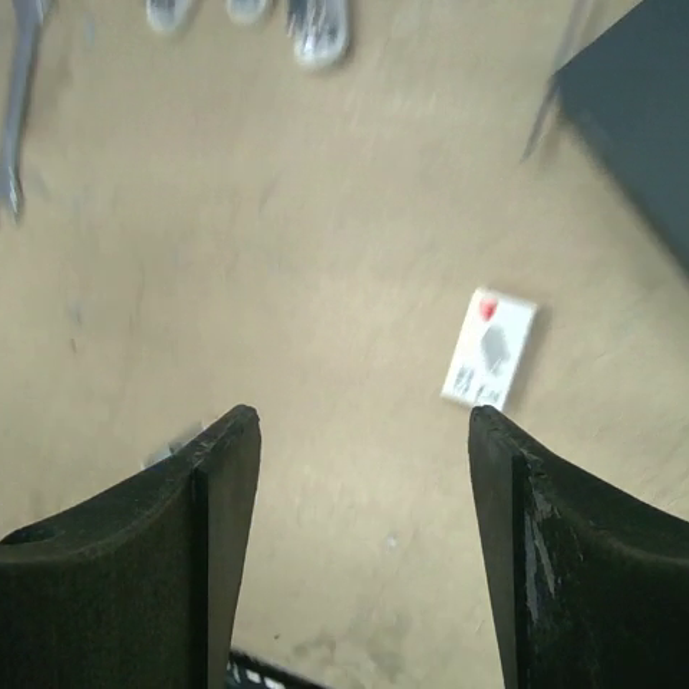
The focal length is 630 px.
**which way to nudge the arm for the wrench at (2, 193), left or right
A: left
B: right**
A

**Moving forward 0.37 m along where it's aimed, does the hand stay short of the wrench at (2, 193)?
A: Yes
B: No**
B

